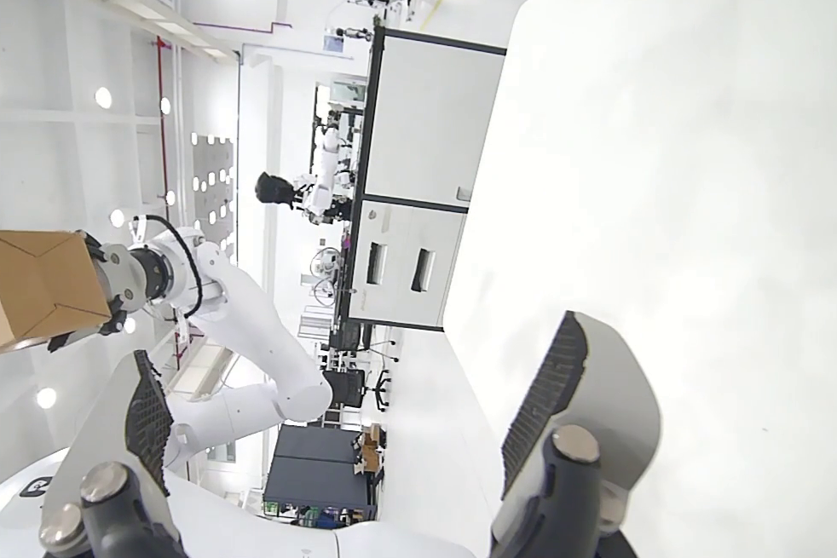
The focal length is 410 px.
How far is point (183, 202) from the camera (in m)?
6.78
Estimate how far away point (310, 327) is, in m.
6.91
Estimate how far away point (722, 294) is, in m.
0.25
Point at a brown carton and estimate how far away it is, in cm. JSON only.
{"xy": [9, 290], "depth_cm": 28.9}
